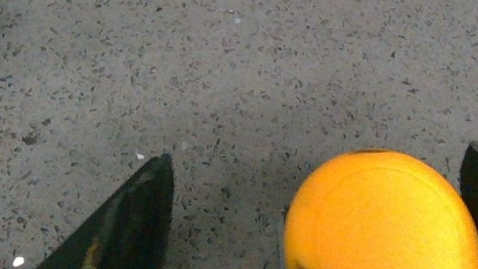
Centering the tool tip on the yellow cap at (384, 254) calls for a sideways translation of 11mm to the right.
